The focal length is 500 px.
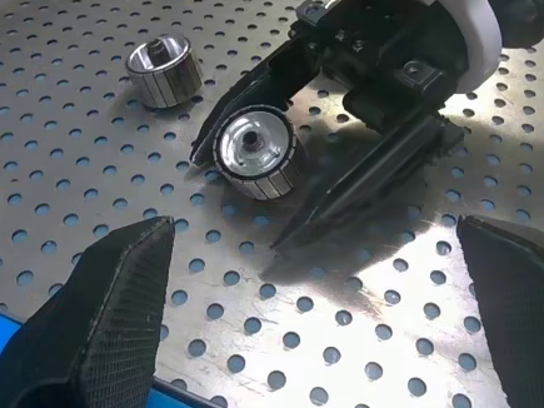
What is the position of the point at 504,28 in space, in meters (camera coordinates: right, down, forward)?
(0.092, -0.070, 0.192)

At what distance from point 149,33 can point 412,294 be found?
0.218 meters

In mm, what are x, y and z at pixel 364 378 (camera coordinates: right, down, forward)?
(31, 60, 168)

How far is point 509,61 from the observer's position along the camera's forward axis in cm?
28.4

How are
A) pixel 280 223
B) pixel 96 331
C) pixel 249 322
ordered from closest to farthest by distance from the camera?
1. pixel 96 331
2. pixel 249 322
3. pixel 280 223

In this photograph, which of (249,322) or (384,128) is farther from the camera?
(384,128)

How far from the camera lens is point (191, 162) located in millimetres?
223

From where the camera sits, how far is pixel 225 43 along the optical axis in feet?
0.951

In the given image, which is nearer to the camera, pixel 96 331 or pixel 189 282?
pixel 96 331

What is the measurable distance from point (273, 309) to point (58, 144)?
0.136 metres

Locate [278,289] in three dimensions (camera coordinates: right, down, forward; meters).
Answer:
(0.002, 0.033, 0.188)

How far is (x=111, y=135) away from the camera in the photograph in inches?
9.45

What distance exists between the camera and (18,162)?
0.228 meters

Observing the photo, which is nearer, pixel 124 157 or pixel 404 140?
pixel 404 140

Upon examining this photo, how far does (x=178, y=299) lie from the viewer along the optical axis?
18.6cm

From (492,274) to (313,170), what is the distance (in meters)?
0.142

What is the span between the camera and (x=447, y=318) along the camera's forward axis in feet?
0.600

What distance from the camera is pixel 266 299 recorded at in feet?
0.609

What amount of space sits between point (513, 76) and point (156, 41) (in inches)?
7.76

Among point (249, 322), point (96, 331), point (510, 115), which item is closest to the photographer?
point (96, 331)

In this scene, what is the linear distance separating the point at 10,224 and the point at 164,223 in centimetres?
14.2

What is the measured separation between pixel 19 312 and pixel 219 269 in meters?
0.076

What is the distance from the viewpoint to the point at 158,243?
0.093 meters
